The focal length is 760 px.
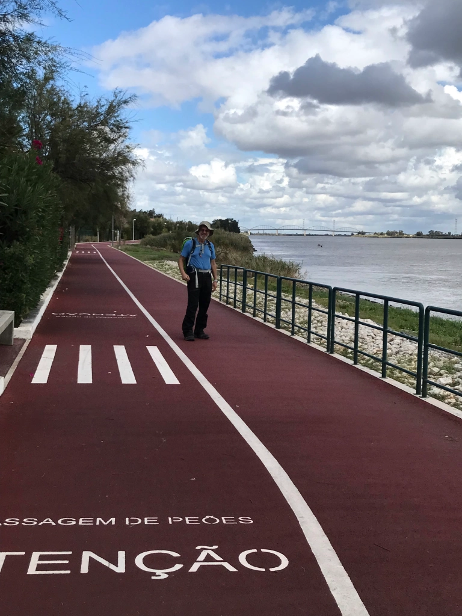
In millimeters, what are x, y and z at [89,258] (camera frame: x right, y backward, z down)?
(-10622, -57344, -3737)

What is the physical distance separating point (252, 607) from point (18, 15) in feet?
37.2

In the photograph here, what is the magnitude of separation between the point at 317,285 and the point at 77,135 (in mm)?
18390

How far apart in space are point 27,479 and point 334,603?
2.78m

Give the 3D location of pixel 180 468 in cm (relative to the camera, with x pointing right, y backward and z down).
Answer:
(-41, -615, 129)

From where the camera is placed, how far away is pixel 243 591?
4.05 m

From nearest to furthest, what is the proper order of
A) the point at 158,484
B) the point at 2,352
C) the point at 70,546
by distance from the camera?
1. the point at 70,546
2. the point at 158,484
3. the point at 2,352

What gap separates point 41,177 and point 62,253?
15.9 m

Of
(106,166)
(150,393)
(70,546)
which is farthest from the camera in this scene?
(106,166)

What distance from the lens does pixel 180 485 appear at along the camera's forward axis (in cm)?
571

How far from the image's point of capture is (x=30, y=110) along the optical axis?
28.1m

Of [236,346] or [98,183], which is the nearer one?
[236,346]

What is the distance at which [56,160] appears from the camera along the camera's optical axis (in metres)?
30.8

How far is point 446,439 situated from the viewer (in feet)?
24.5

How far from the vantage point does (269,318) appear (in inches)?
780

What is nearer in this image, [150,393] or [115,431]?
[115,431]

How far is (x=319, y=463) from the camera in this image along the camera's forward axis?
6.41m

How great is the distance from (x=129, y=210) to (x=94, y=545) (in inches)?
1730

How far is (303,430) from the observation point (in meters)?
7.54

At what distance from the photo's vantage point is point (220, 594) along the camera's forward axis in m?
4.02

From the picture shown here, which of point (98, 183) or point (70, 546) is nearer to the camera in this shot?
point (70, 546)

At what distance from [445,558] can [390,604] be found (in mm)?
728

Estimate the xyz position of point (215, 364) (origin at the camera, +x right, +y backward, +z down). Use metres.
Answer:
(-0.23, -11.47, 0.85)
